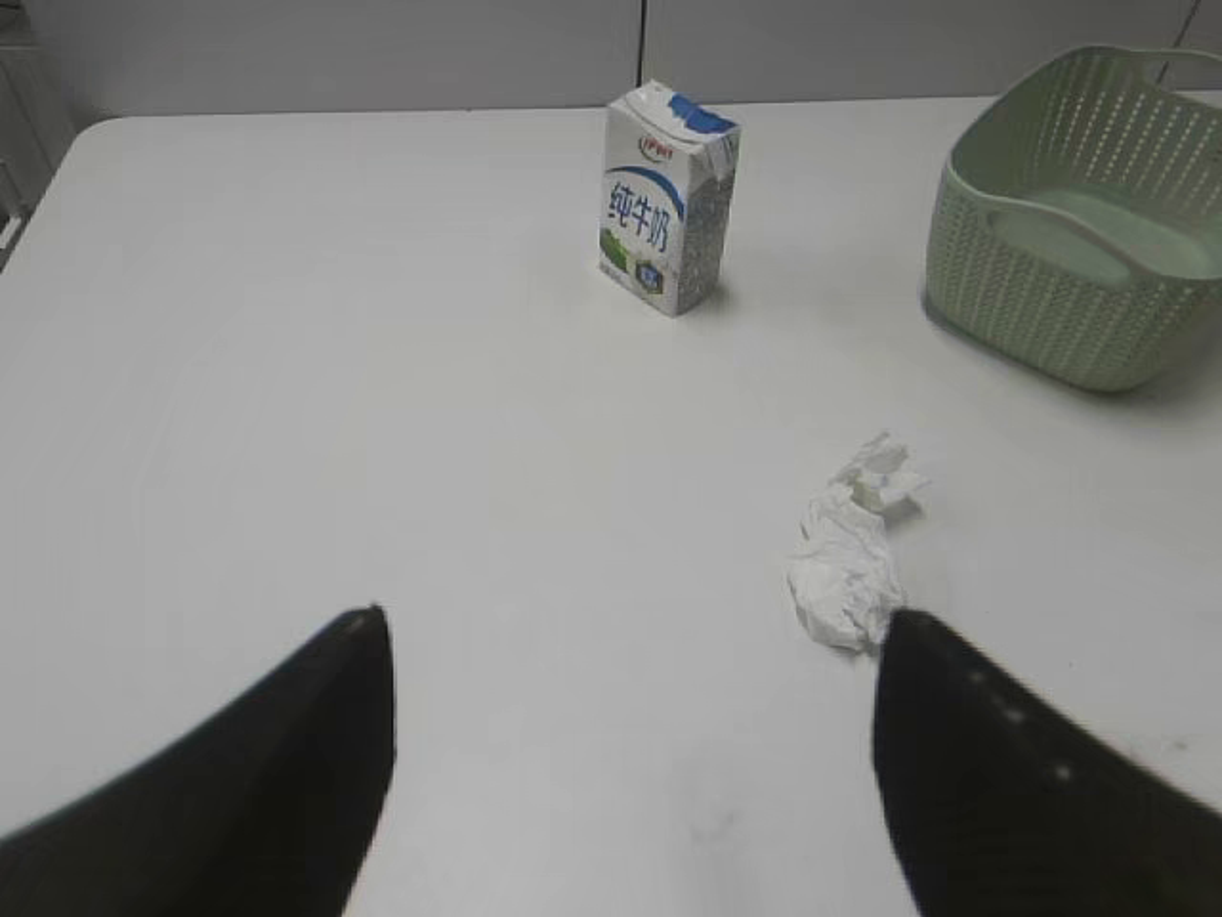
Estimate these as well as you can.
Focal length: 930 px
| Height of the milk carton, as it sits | 4.1 inches |
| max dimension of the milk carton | 4.4 inches |
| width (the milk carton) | 2.7 inches |
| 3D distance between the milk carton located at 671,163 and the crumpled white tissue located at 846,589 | 8.8 inches |
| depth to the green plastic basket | 16.7 inches |
